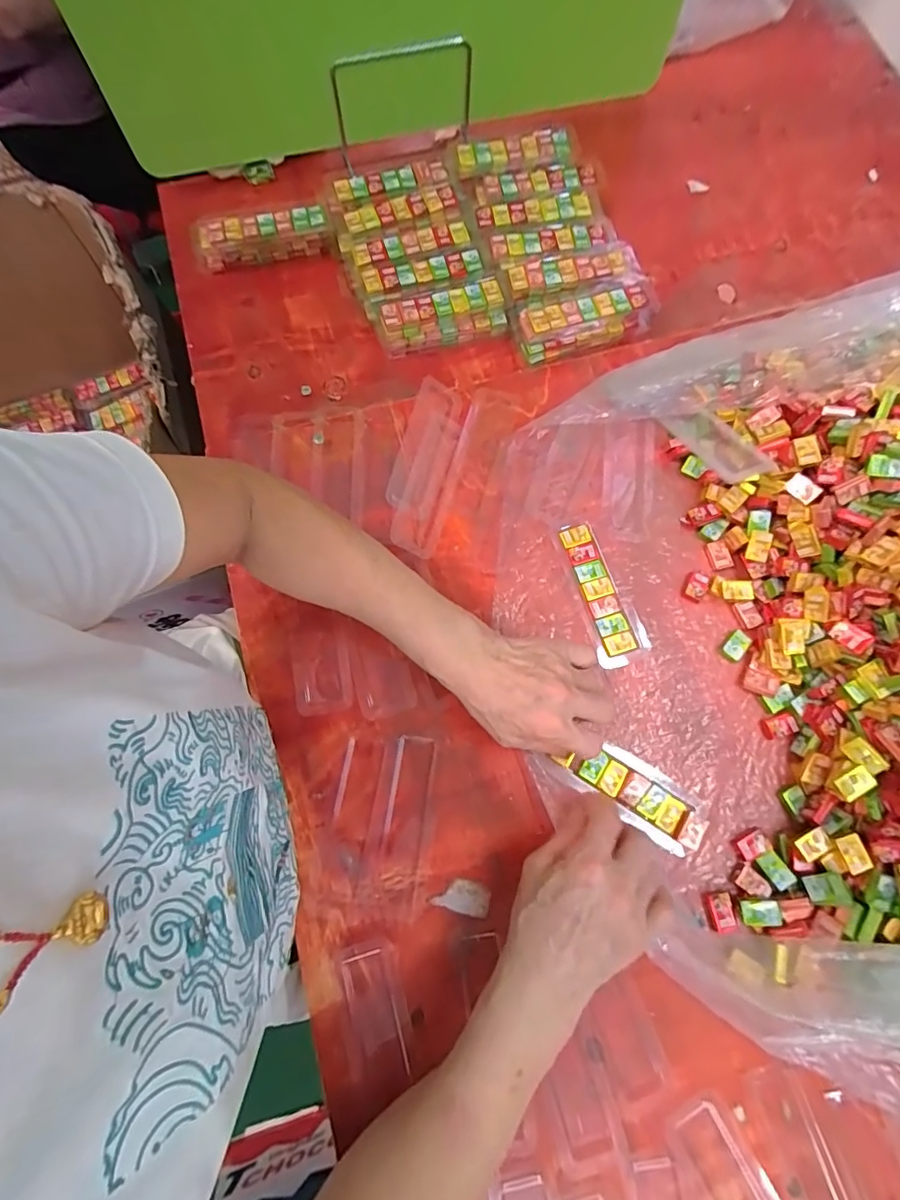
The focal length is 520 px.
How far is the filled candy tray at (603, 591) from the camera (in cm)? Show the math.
Edges: (581, 524), (627, 664)
True size ≈ 13.1 cm
Size in the image = √((627 − 581)² + (664 − 524)²) = 147 px
Distance = focal length × true size ÷ size in the image = 520 × 13.1 ÷ 147 = 46.3 cm
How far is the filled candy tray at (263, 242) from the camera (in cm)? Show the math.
Edges: (195, 247), (330, 224)
True size ≈ 14.4 cm
Size in the image = √((330 − 195)² + (247 − 224)²) = 137 px
Distance = focal length × true size ÷ size in the image = 520 × 14.4 ÷ 137 = 54.7 cm
